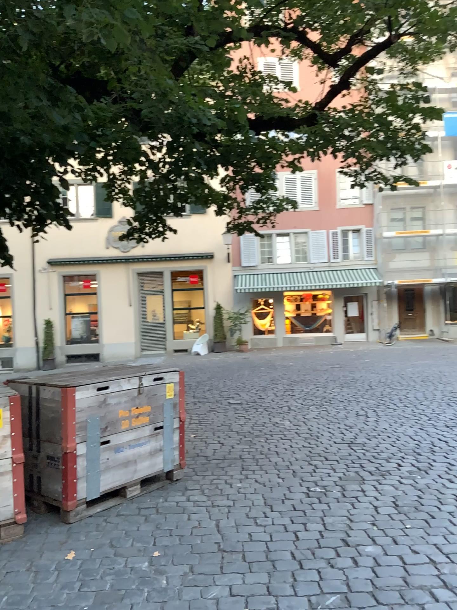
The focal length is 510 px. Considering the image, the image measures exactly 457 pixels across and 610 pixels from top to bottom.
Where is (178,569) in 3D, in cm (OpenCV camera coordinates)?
(-28, 152, 286)

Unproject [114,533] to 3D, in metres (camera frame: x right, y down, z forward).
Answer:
(-0.73, 1.52, 3.30)

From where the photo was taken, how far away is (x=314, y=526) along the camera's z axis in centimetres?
334

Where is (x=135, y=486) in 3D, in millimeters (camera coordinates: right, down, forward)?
(-738, 1507, 4086)

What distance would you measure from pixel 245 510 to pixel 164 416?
1064mm

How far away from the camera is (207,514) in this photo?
3.57 metres

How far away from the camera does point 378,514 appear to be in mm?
3502

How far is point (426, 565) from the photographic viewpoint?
9.31 ft

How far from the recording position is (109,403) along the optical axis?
3842 mm

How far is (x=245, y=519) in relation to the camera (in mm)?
3484

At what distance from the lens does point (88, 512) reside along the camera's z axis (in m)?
3.63

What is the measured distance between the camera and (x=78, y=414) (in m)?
3.64

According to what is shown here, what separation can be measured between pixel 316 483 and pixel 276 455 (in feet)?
2.74

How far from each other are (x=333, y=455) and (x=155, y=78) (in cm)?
384

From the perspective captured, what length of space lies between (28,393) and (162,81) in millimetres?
2875

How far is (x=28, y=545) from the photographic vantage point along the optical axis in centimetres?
317
